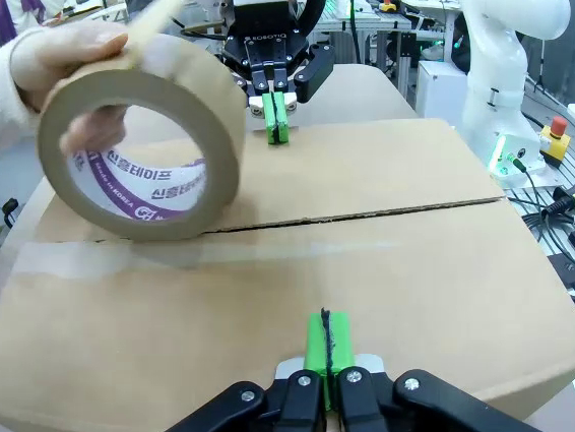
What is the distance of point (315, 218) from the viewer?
0.22 metres

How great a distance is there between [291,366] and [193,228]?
113 mm

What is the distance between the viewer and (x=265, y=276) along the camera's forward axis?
18.1cm

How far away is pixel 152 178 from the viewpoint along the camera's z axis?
0.754ft

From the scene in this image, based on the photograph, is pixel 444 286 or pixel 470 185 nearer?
pixel 444 286

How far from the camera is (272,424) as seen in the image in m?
0.09

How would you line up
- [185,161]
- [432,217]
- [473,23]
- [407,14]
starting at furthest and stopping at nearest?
[407,14]
[473,23]
[185,161]
[432,217]

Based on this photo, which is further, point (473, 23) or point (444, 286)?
point (473, 23)

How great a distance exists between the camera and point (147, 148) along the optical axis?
0.31 m

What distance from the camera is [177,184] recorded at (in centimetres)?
22.4

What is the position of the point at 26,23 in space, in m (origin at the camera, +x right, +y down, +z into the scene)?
(-2.904, -2.168, 2.963)

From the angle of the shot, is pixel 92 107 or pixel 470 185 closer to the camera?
pixel 92 107

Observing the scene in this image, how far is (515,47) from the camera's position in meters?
0.51

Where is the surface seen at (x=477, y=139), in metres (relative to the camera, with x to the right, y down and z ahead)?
(0.352, -0.144, 0.613)

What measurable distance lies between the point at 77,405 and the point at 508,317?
0.660 ft

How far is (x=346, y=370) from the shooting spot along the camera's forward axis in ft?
0.34

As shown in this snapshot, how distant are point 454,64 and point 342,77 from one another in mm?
1527

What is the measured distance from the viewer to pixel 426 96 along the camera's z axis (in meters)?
1.75

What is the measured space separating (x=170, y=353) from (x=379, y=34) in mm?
2272

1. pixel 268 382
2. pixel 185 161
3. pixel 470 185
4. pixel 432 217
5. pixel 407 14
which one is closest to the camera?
pixel 268 382

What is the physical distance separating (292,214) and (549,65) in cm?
366.3

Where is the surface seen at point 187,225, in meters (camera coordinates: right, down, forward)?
(-0.056, 0.005, 0.203)

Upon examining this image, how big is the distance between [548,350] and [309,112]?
1.630ft
